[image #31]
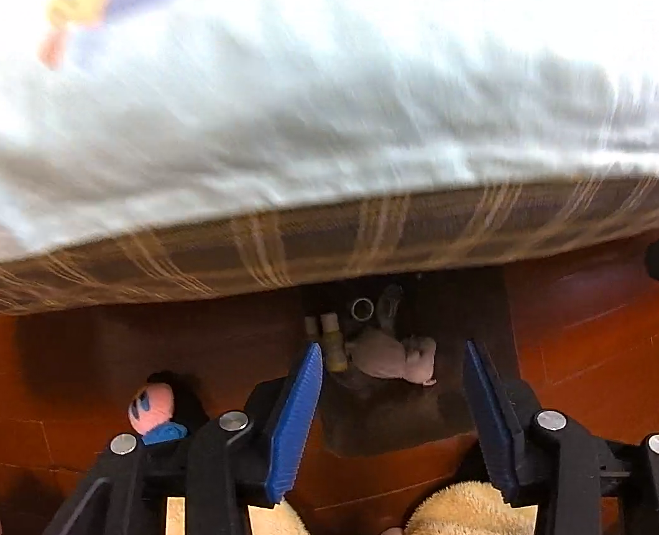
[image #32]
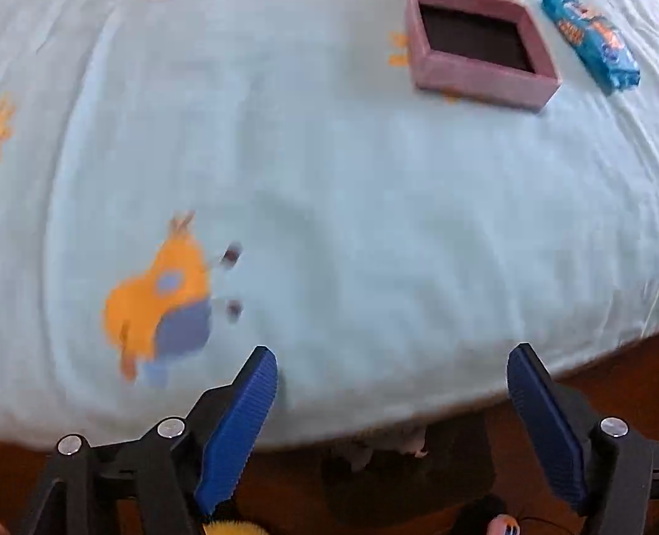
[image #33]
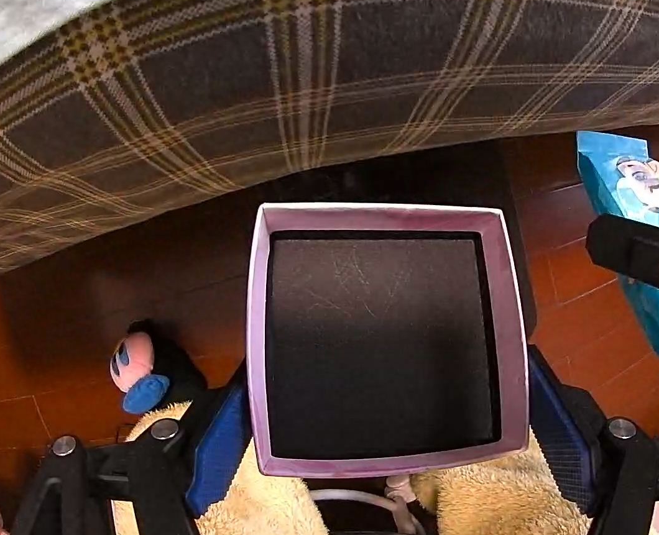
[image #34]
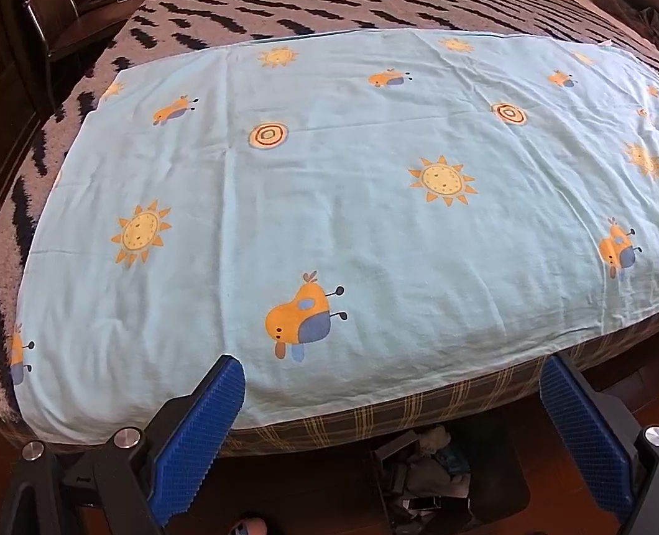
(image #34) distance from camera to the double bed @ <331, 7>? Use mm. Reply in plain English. The range from the camera to the double bed @ <331, 7> is 669 millimeters.
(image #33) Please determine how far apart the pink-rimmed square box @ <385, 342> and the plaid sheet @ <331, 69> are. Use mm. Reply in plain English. distance from the pink-rimmed square box @ <385, 342> to the plaid sheet @ <331, 69> is roughly 74 millimeters
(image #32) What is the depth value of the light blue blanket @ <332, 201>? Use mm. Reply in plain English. From the lens, the light blue blanket @ <332, 201> is about 152 millimeters away.
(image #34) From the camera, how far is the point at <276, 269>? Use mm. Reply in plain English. Measured from the camera, the point at <276, 269> is 296 millimeters away.
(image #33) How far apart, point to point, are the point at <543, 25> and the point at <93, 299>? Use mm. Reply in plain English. Going straight from the point at <543, 25> to the point at <93, 299> covers 595 millimeters.
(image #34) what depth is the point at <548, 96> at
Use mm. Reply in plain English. The point at <548, 96> sits 439 millimeters from the camera.
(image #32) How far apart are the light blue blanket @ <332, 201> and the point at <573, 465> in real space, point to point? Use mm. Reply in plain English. As the crow flies, the light blue blanket @ <332, 201> to the point at <573, 465> is 125 millimeters.
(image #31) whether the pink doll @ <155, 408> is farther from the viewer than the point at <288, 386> yes
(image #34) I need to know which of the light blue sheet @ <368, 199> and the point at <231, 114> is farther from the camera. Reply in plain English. Between the light blue sheet @ <368, 199> and the point at <231, 114>, the more distant from the lens is the point at <231, 114>.
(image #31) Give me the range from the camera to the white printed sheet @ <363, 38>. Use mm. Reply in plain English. The white printed sheet @ <363, 38> sits 78 millimeters from the camera.
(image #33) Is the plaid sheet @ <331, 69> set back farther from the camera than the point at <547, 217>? no
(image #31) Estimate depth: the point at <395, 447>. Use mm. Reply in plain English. The range from the camera to the point at <395, 447> is 315 millimeters.
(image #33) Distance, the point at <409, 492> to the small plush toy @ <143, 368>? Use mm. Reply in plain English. The Euclidean distance from the point at <409, 492> to the small plush toy @ <143, 368> measures 390 millimeters.
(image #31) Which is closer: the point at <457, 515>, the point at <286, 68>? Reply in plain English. Of the two, the point at <457, 515> and the point at <286, 68>, the one nearest the camera is the point at <286, 68>.
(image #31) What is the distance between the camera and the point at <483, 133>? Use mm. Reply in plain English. From the lens, the point at <483, 133> is about 97 millimeters away.
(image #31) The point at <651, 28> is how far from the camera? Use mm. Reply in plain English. Seen from the camera, the point at <651, 28> lies at a depth of 82 millimeters.
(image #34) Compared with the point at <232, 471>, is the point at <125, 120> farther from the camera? no
